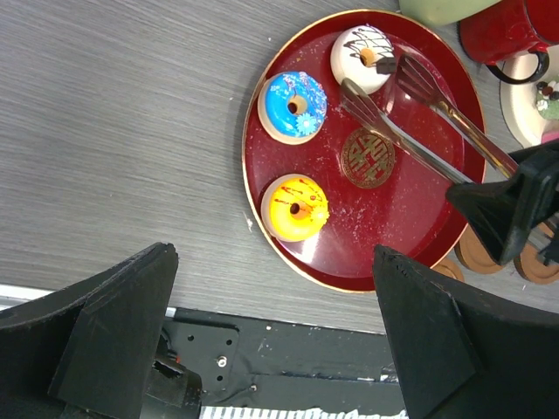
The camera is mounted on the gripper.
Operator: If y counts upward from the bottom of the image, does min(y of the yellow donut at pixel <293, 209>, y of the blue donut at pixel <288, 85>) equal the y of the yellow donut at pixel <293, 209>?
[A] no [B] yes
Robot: B
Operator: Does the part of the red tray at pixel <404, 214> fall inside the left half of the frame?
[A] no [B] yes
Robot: A
